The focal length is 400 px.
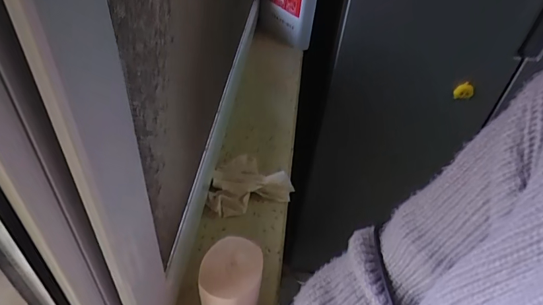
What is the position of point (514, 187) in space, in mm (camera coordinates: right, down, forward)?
(155, 22, 257)

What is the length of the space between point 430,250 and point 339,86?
0.902 m

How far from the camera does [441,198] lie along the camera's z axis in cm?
31.7

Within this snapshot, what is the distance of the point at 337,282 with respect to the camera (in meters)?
0.371

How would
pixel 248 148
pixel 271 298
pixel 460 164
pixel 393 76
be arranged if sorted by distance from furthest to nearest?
pixel 393 76 → pixel 248 148 → pixel 271 298 → pixel 460 164

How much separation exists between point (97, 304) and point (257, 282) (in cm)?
13.9

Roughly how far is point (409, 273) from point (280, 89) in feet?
1.753

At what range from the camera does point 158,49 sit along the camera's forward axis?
1.027ft

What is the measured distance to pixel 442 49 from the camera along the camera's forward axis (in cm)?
133.2

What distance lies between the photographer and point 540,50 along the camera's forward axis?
2.817 ft

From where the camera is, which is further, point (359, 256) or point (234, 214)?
point (234, 214)

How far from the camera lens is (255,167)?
0.654 metres

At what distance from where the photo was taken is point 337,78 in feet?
3.712

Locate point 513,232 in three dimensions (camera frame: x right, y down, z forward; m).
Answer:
(0.141, 0.046, 0.234)

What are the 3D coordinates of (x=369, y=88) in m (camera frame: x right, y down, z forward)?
(0.312, -0.203, 1.281)

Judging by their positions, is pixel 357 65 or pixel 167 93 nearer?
pixel 167 93

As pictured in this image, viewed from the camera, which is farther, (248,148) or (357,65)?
(357,65)

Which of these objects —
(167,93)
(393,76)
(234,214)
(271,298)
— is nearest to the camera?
(167,93)

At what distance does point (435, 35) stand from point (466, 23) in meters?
0.099

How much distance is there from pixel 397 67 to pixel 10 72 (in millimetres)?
1236

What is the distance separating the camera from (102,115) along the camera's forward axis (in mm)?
246

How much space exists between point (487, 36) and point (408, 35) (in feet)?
0.988

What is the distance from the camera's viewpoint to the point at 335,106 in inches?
49.73
